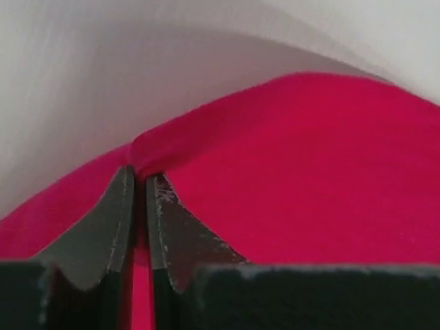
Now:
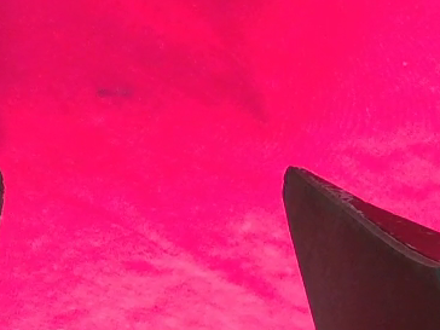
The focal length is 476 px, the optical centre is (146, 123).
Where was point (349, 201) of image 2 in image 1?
on the gripper
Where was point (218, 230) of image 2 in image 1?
out of view
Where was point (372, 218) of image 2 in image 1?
on the gripper
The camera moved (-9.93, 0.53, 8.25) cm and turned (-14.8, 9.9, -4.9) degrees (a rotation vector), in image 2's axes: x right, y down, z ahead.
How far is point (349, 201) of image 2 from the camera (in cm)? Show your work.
In image 1: it moves with the camera, so can't triangulate
Depth ≈ 11.0 cm
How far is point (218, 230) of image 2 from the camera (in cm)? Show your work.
In image 1: out of view, so can't triangulate
Depth ≈ 18.1 cm
